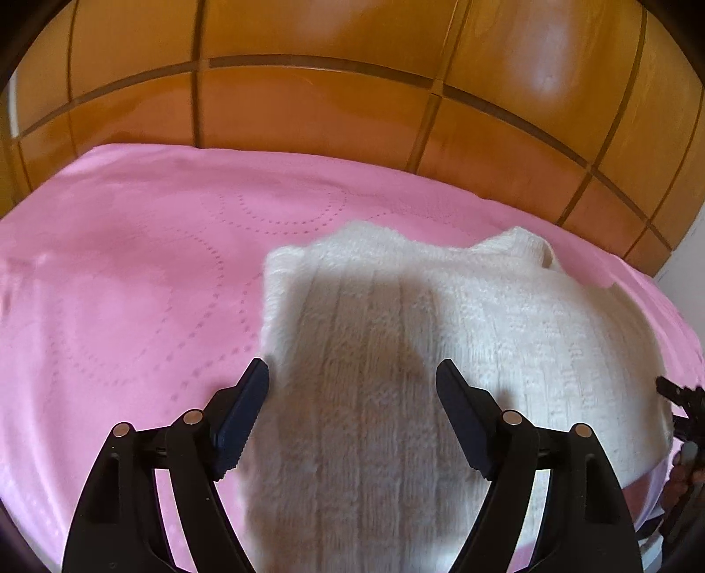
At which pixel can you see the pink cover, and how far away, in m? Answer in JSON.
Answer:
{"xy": [132, 309], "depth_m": 0.164}

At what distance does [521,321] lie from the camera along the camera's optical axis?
0.155m

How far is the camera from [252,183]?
0.976 ft

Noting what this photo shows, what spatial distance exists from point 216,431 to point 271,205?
0.812ft

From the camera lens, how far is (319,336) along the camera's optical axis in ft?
0.475

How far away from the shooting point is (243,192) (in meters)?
0.280

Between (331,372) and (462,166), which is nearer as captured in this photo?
(331,372)

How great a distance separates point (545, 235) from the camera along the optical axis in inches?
15.88

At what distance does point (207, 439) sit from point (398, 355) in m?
0.102

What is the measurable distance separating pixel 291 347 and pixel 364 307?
48 millimetres

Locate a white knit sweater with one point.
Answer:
[441,353]

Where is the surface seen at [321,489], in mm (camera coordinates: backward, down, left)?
(-94, 85, 12)

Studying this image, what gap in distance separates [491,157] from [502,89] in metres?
0.128

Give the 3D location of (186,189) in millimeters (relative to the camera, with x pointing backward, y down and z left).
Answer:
(-271, -126, 199)

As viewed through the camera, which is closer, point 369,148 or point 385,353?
point 385,353

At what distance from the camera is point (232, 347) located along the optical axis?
0.546ft

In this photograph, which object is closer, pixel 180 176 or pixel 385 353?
pixel 385 353

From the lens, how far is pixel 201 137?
1.165ft

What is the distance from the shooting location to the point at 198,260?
20.5 cm
